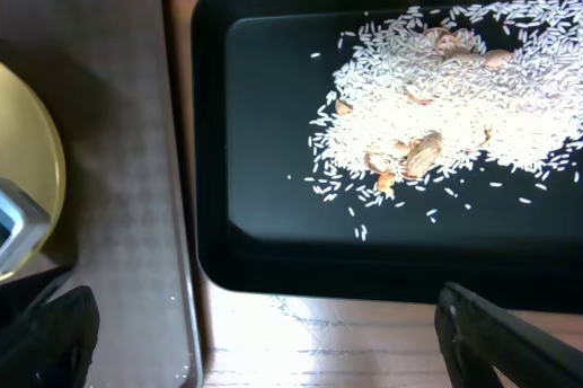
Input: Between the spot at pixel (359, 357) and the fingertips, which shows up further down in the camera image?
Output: The spot at pixel (359, 357).
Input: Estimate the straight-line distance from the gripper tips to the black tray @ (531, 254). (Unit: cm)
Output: Approximately 22.3 cm.
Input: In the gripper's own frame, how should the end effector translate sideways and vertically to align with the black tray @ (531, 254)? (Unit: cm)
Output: 17.4 cm to the right, 6.7 cm down.
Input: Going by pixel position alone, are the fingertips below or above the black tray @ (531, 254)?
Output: Below.
